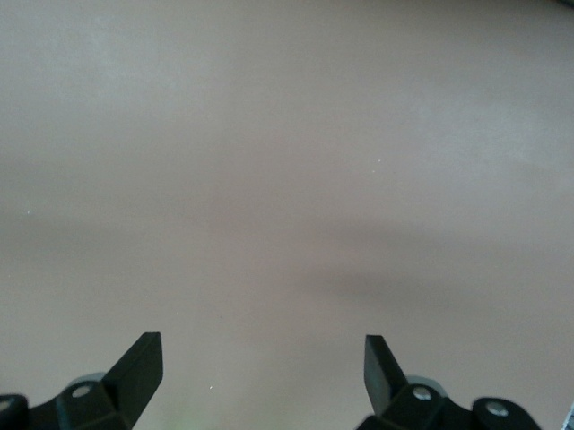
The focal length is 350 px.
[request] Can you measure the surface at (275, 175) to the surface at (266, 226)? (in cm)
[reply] 8.3
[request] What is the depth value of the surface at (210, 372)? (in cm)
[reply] 61.2
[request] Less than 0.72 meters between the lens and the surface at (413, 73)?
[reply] Yes.
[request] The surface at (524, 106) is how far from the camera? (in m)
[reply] 0.530
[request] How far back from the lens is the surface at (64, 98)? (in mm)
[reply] 497
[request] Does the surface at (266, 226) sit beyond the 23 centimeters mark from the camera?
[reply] Yes.
